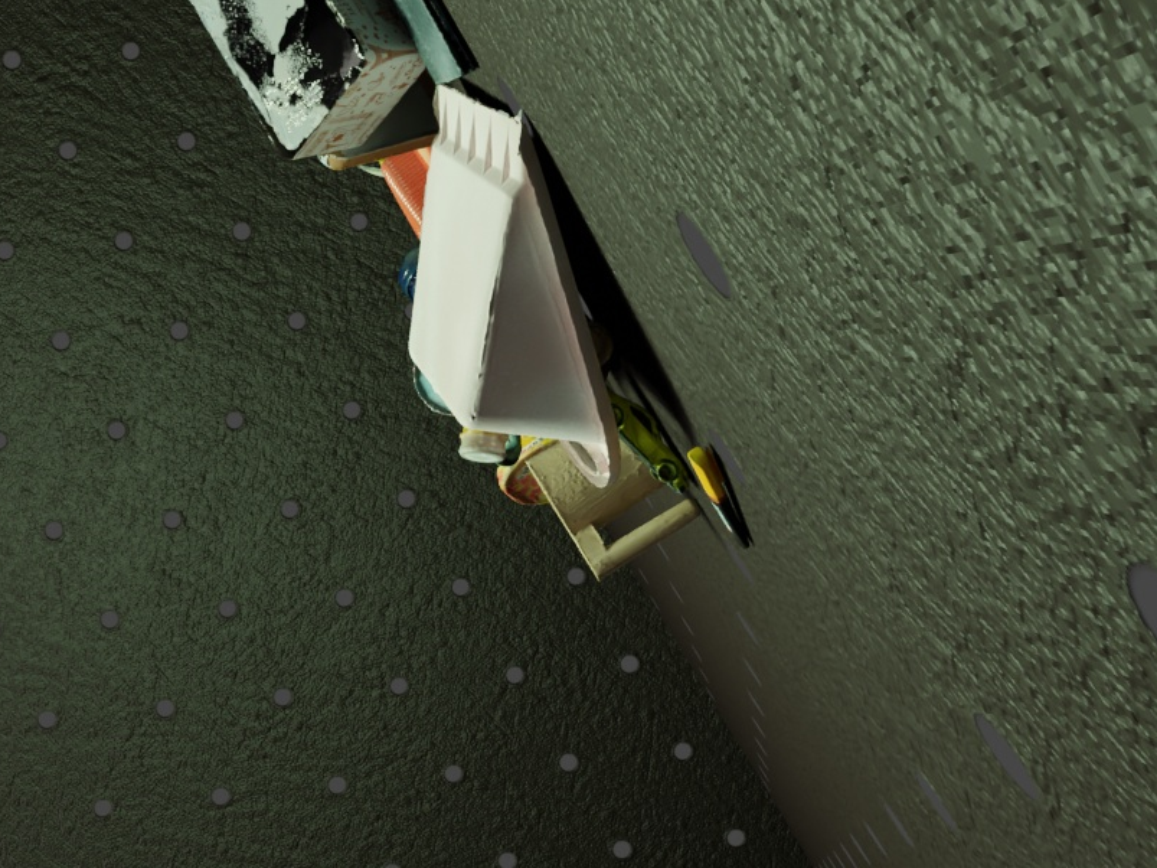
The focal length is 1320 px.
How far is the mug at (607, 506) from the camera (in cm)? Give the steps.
Endpoints: (550, 444), (626, 564)
True size ≈ 12.0 cm
Size in the image = sqrt((626 - 550)^2 + (564 - 444)^2) = 142 px
Distance from the camera = focal length * true size / size in the image = 1320 * 12.0 / 142 = 111.5 cm
